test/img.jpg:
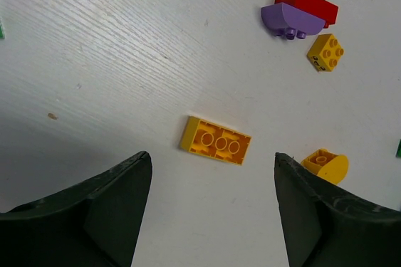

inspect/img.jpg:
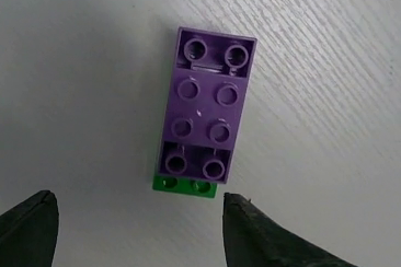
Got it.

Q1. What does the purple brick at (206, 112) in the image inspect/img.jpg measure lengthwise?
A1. approx. 6.2 centimeters

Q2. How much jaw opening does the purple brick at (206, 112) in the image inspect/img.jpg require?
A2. approx. 3.1 centimeters

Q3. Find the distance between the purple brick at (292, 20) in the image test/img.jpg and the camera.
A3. approx. 27.4 centimeters

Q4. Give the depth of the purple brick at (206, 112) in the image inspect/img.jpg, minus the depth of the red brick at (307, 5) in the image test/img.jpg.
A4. -10.0 centimeters

